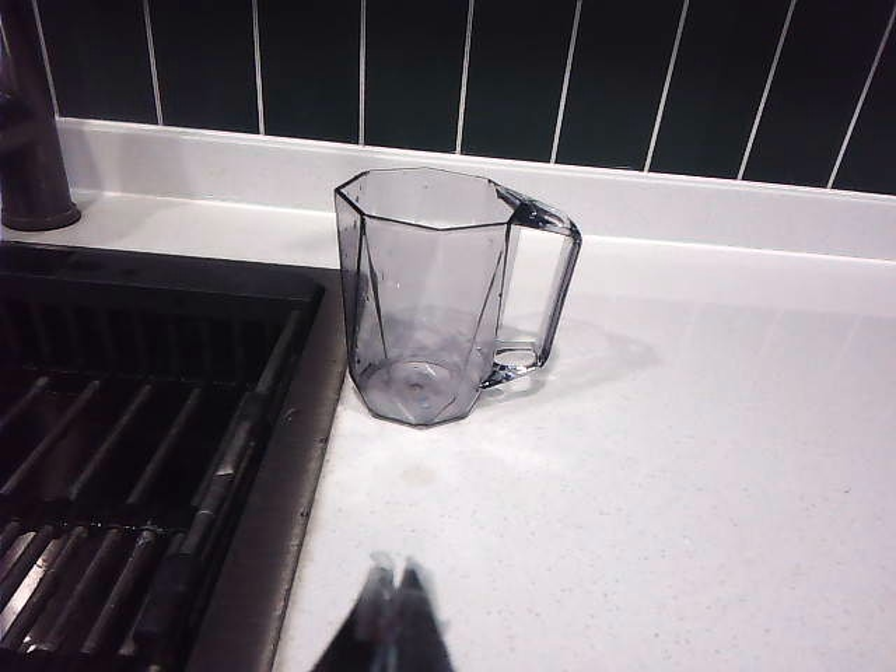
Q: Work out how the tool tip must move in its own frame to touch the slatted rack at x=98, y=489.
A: 18.1 cm left, then 16.1 cm down, then 17.6 cm forward
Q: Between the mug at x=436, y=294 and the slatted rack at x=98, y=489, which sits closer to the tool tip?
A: mug
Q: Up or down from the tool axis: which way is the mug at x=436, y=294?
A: down
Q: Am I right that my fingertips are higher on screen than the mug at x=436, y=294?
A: no
